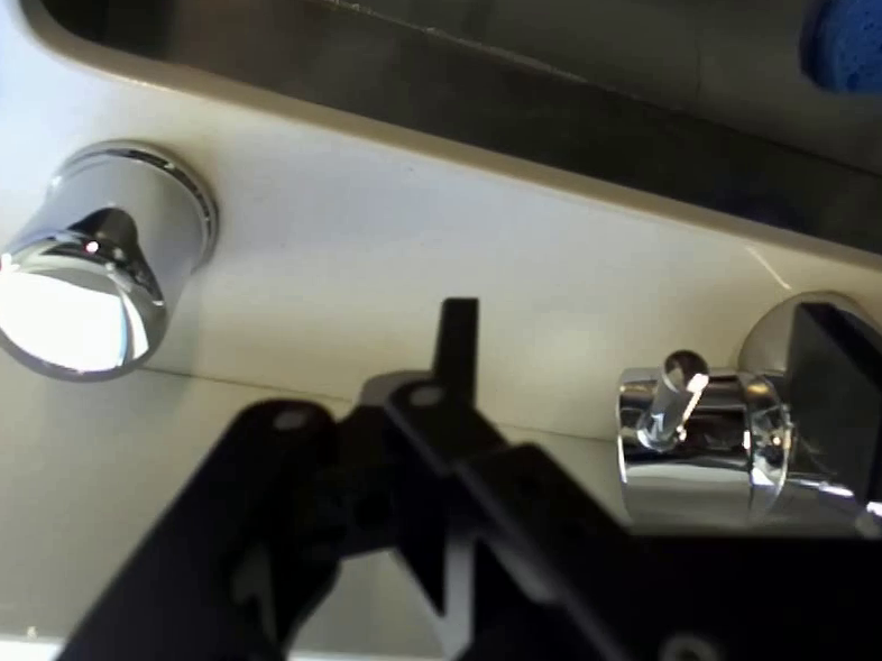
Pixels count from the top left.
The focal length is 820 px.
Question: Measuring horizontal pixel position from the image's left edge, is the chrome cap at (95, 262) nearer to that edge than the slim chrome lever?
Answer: yes

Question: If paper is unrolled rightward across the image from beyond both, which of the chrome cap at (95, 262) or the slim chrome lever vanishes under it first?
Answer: the chrome cap

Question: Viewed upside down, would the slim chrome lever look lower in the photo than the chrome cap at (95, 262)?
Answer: no

